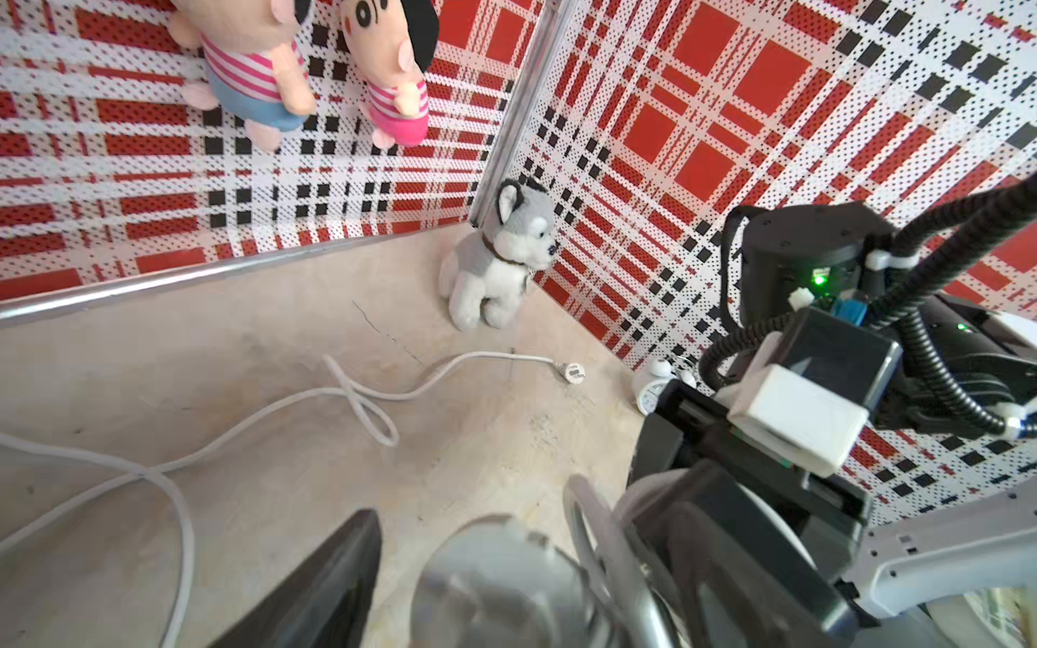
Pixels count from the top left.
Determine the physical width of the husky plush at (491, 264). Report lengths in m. ~0.114 meters
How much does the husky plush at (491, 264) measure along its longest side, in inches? ~9.3 inches
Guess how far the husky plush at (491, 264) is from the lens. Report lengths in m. ~0.560 meters
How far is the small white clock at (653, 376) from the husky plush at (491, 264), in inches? ~12.5 inches
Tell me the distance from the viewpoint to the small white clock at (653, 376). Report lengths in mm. ~609 millimeters
